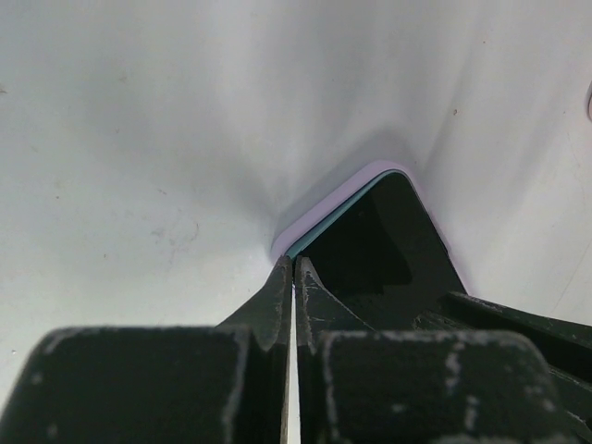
<question>How far does the camera sit from the surface at (305,300)?</question>
<answer>0.098 m.</answer>
<question>i need the depth for the surface at (484,198)</question>
<answer>0.197 m.</answer>
<question>Does the surface at (474,215) appear closer to the camera than the surface at (189,43) in this picture? (Y/N)</question>
<answer>N.</answer>
<question>Farther one, the surface at (336,240) or the surface at (522,138)?</question>
<answer>The surface at (522,138).</answer>
<question>What depth would a depth sensor at the camera report for the surface at (14,256)?</question>
<answer>0.129 m.</answer>
<question>what is distance between the surface at (305,300) and the surface at (189,43)</question>
<answer>0.096 m.</answer>
<question>how far the surface at (336,240) from the surface at (484,198)</question>
<answer>0.093 m.</answer>
<question>Using depth, how far is the surface at (522,138) from the surface at (474,215)?</question>
<answer>0.048 m.</answer>
